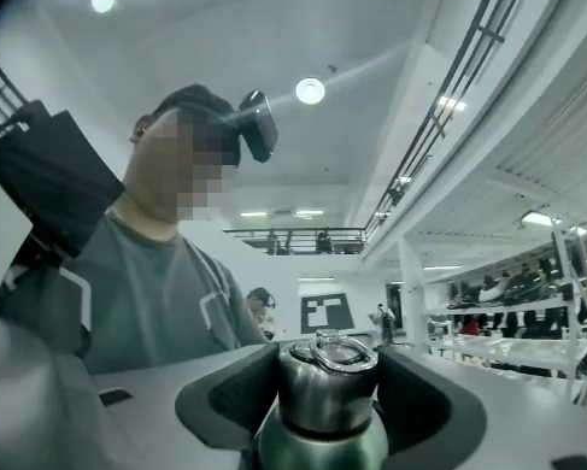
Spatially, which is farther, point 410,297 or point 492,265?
point 410,297

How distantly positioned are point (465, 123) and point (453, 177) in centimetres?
58.1

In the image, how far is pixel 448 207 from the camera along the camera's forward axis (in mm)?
1803

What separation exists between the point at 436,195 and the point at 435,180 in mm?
198

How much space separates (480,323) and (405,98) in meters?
4.33

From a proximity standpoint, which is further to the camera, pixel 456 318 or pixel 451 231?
pixel 451 231

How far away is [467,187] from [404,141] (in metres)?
3.23

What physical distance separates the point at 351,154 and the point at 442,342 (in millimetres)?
4815

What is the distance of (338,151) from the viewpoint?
4708 millimetres

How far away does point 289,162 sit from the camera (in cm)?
532.7

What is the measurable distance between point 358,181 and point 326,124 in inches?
89.83

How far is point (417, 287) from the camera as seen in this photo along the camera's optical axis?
2.29 meters

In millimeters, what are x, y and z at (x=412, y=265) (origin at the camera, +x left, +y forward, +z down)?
(-1909, 2504, 465)

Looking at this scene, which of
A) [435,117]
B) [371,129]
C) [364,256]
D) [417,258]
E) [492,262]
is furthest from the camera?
[364,256]

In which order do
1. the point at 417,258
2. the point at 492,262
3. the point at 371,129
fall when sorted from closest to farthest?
the point at 492,262
the point at 417,258
the point at 371,129

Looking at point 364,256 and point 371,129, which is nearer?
point 371,129

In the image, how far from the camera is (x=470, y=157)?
1.19m

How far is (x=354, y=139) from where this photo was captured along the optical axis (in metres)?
4.25

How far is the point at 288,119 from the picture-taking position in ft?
13.31

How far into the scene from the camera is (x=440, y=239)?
3175 mm

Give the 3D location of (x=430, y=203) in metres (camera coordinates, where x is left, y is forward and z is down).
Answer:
(-1.705, 1.906, -0.457)

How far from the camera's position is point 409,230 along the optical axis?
252.1 cm

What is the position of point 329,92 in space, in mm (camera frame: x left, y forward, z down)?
(-619, 3279, -2961)
